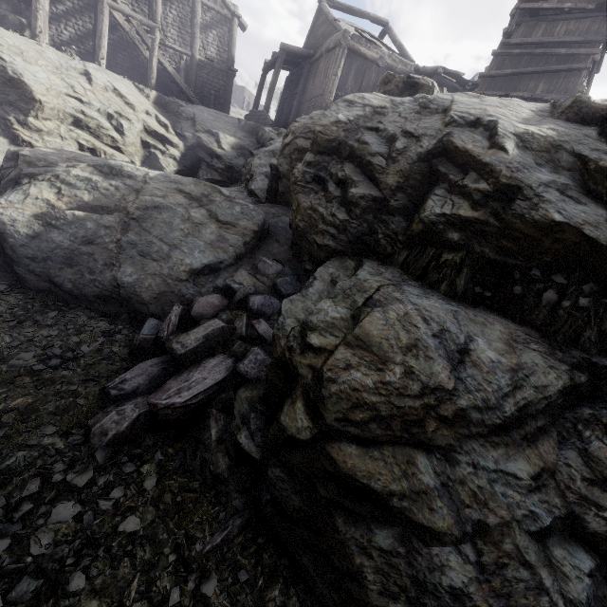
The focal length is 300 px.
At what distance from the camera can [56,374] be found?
4.98m

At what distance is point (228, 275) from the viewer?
714 centimetres

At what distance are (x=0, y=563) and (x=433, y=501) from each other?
166 inches

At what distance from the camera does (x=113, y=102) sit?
13125 mm

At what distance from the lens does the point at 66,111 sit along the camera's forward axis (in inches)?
460

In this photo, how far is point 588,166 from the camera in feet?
13.6

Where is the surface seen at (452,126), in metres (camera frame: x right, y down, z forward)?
(2.51, -2.97, 5.10)

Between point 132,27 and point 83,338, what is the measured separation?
20.7m

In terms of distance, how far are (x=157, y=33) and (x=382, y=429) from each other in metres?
22.3

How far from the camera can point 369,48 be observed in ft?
56.9

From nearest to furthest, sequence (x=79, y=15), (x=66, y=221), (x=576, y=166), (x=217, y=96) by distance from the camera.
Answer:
(x=576, y=166)
(x=66, y=221)
(x=79, y=15)
(x=217, y=96)

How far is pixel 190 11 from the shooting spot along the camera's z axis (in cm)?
1836

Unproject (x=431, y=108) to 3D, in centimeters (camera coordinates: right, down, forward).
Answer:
(246, -375, 584)

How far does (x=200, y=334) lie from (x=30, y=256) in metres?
4.60

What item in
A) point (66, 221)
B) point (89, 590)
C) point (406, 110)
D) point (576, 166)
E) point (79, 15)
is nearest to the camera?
point (89, 590)

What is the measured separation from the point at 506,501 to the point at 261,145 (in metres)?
18.0

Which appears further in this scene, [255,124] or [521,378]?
[255,124]

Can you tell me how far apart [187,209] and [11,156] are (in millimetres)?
4547

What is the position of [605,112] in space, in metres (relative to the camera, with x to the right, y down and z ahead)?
(4.82, -3.05, 4.84)

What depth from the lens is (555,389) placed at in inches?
137

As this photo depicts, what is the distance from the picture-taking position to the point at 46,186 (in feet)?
23.3

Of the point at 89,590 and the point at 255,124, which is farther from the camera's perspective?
the point at 255,124

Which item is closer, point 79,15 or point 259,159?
point 259,159
